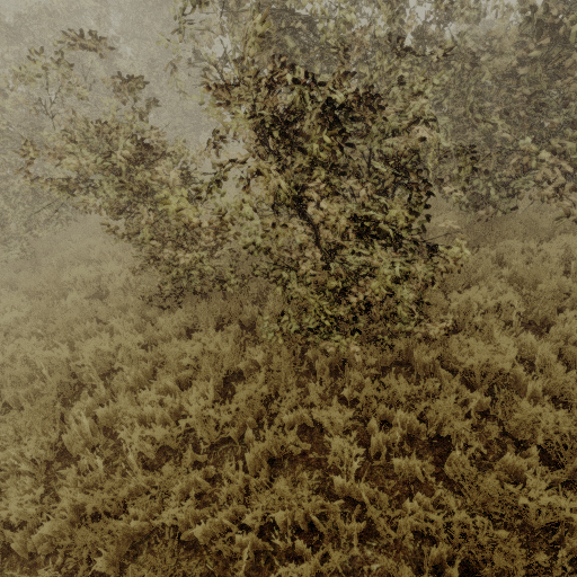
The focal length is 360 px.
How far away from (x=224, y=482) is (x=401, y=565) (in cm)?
186

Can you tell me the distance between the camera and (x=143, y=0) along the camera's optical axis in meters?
9.17

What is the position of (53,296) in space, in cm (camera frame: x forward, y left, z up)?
(736, 476, -18)

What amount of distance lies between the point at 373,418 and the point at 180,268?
3302 millimetres

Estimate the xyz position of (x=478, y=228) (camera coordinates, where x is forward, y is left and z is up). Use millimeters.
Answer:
(7359, -3885, 1227)

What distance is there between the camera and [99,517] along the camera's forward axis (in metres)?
3.84

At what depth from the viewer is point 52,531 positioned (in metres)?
3.57

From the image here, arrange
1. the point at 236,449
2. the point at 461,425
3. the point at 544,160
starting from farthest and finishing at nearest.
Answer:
the point at 544,160
the point at 236,449
the point at 461,425

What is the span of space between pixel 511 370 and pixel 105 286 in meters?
7.40

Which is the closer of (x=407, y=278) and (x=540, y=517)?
(x=540, y=517)

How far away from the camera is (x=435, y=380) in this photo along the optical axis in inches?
182

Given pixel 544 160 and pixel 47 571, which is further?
pixel 544 160

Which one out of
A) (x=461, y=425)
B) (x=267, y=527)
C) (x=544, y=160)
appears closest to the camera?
(x=267, y=527)

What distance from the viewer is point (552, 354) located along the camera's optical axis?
184 inches

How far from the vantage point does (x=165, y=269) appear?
5.52 m

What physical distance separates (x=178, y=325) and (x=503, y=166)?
706 cm

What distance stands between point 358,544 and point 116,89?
604cm

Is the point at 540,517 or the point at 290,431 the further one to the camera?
the point at 290,431

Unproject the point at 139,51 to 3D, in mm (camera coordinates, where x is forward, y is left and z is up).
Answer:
(11545, 4706, 7472)

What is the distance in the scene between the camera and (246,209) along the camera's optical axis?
127 inches

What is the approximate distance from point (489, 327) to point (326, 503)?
3207 millimetres

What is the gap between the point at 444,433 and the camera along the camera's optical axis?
3.87 m

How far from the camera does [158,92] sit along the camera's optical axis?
11011mm
